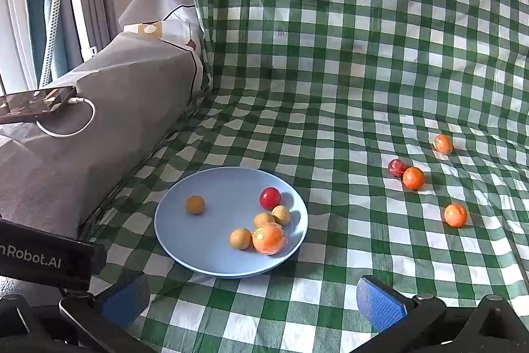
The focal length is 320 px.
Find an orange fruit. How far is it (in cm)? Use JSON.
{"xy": [454, 213], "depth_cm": 40.4}
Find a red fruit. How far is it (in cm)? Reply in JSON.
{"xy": [395, 167], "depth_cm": 49.1}
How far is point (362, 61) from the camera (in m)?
0.64
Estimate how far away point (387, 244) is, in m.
0.39
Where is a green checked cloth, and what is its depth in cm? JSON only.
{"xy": [345, 47], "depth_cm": 63.2}
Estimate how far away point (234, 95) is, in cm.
71.2
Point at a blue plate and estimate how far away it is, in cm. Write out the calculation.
Position in the image: (197, 242)
Opposite edges: (155, 212), (306, 232)
Size in pixels = √((306 - 155)² + (232 - 212)²) = 152 px
Actual size ≈ 19.4 cm
Depth = focal length × actual size / size in pixels = 320 × 19.4 / 152 = 40.8 cm
